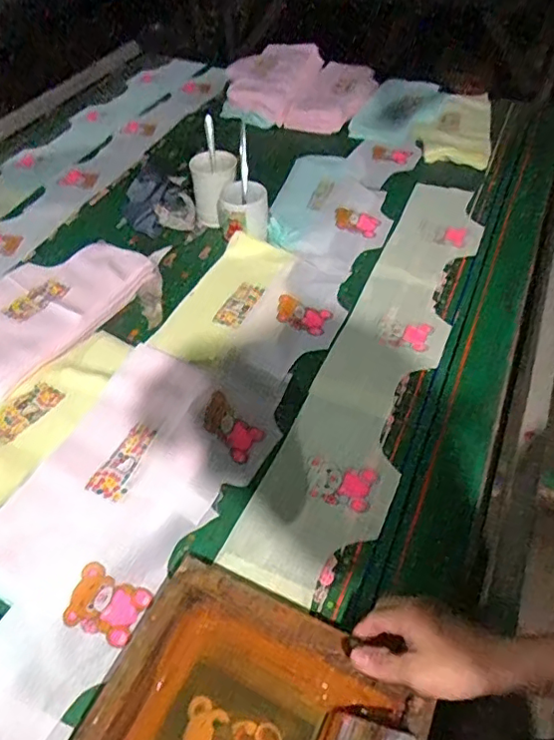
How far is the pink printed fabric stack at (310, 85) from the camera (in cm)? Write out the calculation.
Edges: (227, 69), (365, 102)
Actual span ≈ 35.1 cm
Apparent span = √((365 − 227)² + (102 − 69)²) = 142 px
Focal length ≈ 560 px
Distance from the camera = focal length × actual span / apparent span = 560 × 35.1 / 142 = 138.4 cm
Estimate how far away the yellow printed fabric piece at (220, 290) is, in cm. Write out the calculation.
Edges: (270, 245), (177, 358)
Actual span ≈ 23.1 cm
Apparent span = √((270 − 177)² + (358 − 245)²) = 146 px
Distance from the camera = focal length × actual span / apparent span = 560 × 23.1 / 146 = 88.6 cm
